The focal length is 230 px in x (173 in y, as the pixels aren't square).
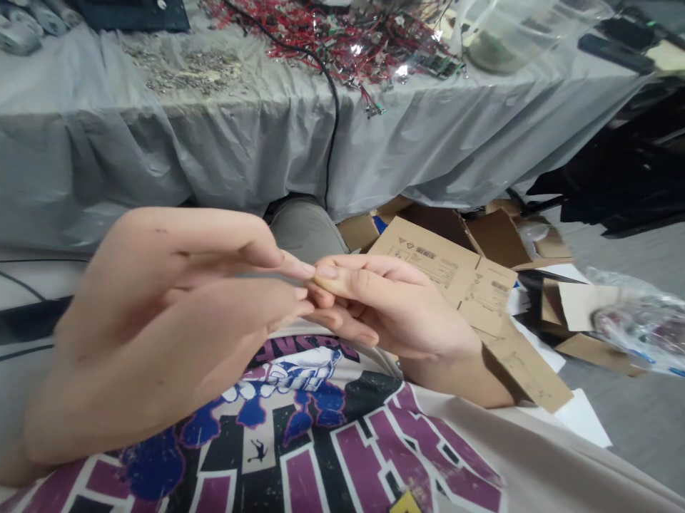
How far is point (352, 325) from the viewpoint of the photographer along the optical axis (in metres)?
0.14

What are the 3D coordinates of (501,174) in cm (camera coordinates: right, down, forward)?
(47.0, -33.0, 76.8)

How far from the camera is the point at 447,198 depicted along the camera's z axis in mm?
907

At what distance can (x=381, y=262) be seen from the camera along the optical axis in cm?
15.7

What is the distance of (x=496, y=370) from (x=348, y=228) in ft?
2.34

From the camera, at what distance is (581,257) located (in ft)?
5.25

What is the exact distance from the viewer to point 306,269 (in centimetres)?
11.6

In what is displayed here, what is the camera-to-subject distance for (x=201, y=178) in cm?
36.9

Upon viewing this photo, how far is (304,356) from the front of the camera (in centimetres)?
24.1

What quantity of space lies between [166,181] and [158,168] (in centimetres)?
4.8

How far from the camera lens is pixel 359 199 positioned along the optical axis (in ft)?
2.11

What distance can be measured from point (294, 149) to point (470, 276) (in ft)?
2.60

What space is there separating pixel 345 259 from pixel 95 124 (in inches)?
12.83

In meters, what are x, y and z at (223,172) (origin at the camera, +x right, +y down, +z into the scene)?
(-0.209, -0.196, 0.366)

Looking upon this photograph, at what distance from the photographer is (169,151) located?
0.983ft

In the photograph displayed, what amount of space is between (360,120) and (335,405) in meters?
0.47

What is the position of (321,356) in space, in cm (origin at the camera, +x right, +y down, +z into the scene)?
(-2.4, 14.8, 25.2)
